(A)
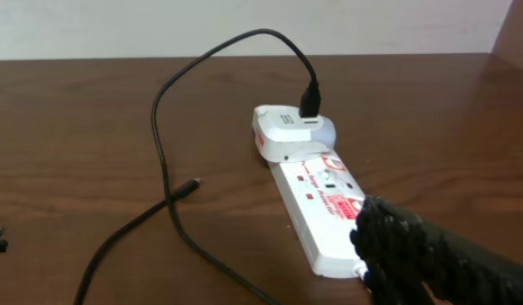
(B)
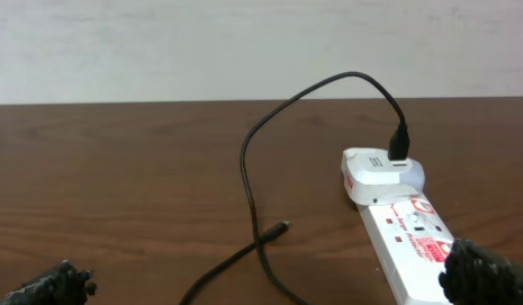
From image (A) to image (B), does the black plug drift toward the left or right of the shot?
Right
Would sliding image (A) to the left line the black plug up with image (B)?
No
